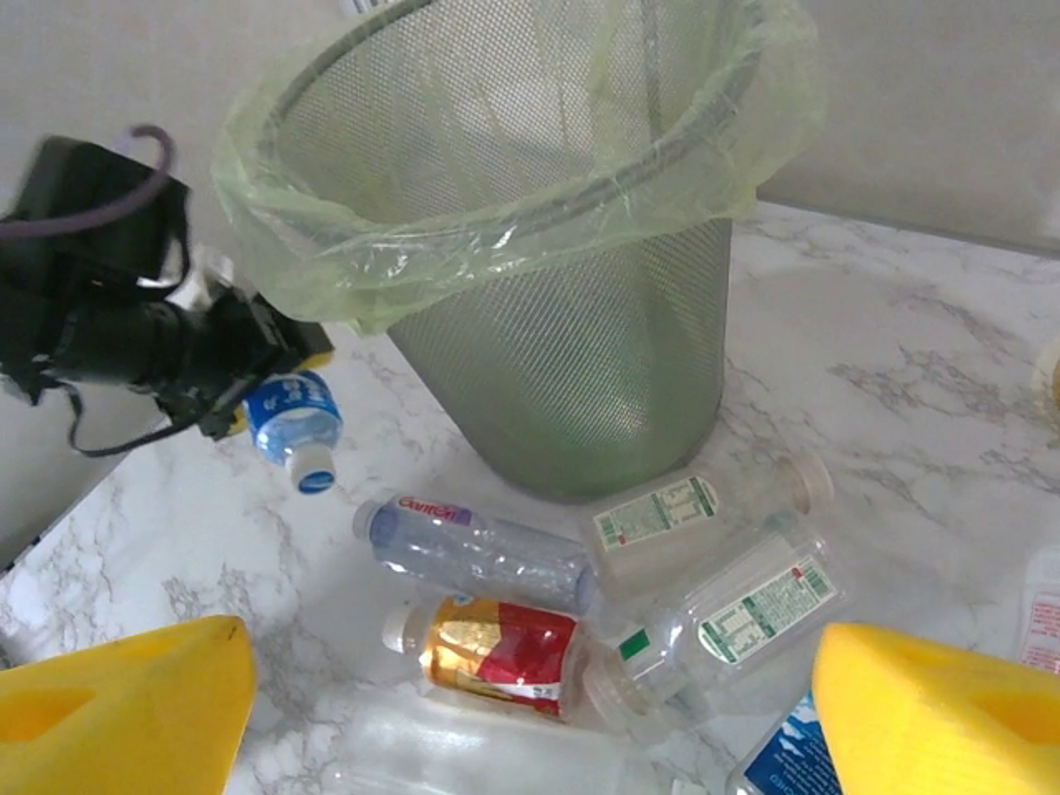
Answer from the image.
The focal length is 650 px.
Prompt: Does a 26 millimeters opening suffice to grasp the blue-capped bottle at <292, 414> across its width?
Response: no

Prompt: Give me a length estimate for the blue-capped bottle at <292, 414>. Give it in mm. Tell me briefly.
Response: 85 millimeters.

